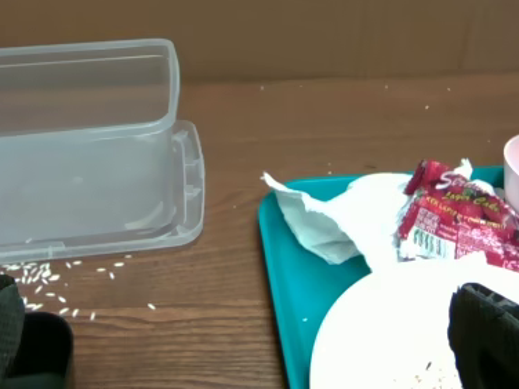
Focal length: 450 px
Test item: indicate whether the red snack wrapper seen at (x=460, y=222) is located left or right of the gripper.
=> right
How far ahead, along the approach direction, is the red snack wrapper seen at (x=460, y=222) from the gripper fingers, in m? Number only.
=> 0.17
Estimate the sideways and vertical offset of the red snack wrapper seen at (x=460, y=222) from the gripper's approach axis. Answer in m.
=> 0.15 to the right and 0.10 down
